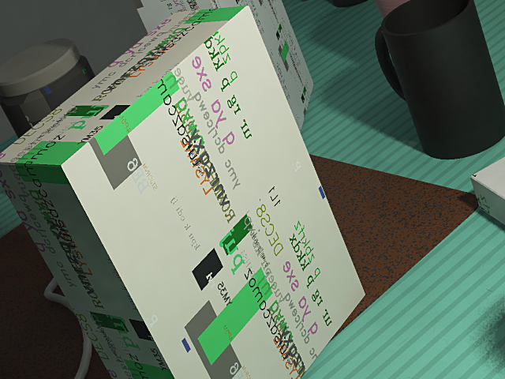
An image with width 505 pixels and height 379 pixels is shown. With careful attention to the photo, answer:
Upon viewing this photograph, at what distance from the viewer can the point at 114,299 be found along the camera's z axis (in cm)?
55.2

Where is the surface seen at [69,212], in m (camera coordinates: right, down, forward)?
(-0.089, 0.011, 0.524)

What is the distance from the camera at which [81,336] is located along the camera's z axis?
77.7 cm

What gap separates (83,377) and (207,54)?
267 millimetres

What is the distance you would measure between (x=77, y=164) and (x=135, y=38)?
11.309 feet

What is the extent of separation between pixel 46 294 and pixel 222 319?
0.930 feet

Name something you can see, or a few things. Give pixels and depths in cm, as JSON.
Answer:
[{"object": "mug", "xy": [443, 76], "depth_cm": 75.8}]

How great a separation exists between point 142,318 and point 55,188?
0.268 ft

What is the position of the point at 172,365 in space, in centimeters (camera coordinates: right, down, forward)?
(-4.2, 9.2, 56.4)

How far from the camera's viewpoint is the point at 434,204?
75.1 centimetres

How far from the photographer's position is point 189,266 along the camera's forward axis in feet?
1.870

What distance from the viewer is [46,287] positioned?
2.814 feet

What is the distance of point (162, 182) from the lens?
552 millimetres

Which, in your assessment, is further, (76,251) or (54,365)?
(54,365)

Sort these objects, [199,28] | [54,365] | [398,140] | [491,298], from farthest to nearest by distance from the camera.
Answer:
[398,140] > [54,365] > [491,298] > [199,28]

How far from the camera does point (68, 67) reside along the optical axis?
3.012 ft

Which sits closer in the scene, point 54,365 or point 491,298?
point 491,298

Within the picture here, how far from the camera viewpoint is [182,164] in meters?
0.562
